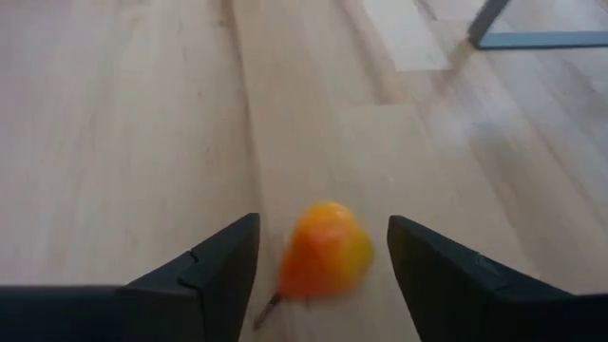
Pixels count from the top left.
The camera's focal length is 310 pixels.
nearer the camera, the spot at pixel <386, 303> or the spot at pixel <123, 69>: spot at pixel <386, 303>
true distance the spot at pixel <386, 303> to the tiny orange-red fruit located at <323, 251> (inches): 1.5
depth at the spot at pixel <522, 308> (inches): 2.0
